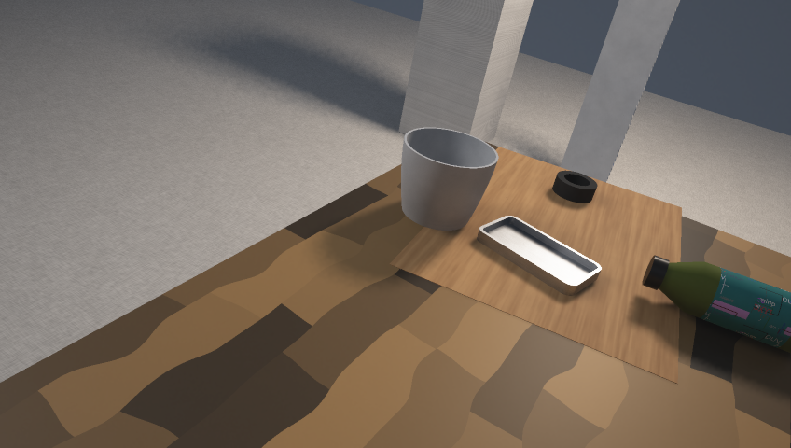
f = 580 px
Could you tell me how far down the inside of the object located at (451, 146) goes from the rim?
0.07 m
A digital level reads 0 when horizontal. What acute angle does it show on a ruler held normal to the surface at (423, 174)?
6°
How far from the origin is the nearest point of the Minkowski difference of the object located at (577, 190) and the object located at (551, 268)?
0.12 m
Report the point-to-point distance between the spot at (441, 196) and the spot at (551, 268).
0.13 m
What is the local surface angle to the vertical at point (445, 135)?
3°
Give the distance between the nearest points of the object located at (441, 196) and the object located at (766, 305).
0.17 m
